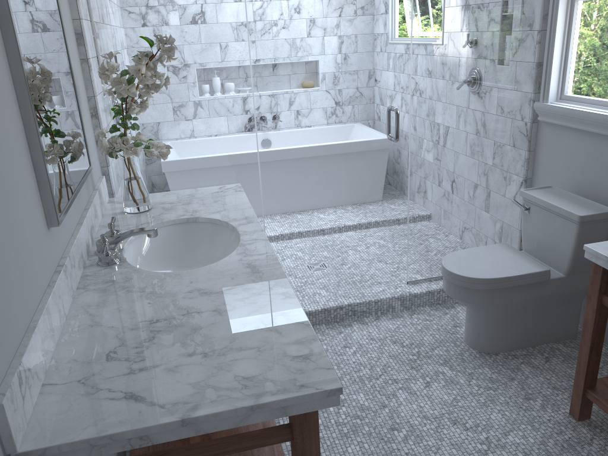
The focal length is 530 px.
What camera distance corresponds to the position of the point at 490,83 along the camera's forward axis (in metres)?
5.52

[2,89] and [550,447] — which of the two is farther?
[550,447]

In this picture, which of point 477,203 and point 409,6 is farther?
point 409,6

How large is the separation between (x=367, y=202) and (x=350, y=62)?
6.37ft

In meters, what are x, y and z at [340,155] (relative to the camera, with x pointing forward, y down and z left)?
(5.81, -0.80, -0.40)

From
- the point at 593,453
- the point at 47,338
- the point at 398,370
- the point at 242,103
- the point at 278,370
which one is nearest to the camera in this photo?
the point at 278,370

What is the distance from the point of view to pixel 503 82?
18.0ft

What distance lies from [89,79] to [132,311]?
1361mm

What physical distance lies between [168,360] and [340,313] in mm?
1853

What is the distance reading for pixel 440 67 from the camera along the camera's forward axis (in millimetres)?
5858

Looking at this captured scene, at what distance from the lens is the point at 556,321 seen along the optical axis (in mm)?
2657

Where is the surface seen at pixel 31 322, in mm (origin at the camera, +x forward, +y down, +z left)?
(1182, 211, 611)

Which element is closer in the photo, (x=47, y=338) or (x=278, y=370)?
(x=278, y=370)

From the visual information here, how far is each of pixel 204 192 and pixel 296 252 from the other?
272 cm

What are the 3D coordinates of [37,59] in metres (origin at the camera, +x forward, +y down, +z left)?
(1.45, -0.47, 0.74)

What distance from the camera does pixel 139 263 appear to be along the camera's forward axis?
6.50ft

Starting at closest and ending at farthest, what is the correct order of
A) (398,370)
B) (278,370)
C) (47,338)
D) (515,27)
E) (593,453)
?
1. (278,370)
2. (47,338)
3. (593,453)
4. (398,370)
5. (515,27)

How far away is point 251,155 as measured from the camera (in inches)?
222

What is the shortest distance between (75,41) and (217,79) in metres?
4.35

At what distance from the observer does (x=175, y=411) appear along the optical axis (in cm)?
104

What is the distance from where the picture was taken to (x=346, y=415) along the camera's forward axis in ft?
7.44

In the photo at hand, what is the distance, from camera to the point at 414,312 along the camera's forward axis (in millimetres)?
3049

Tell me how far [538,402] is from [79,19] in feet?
8.45
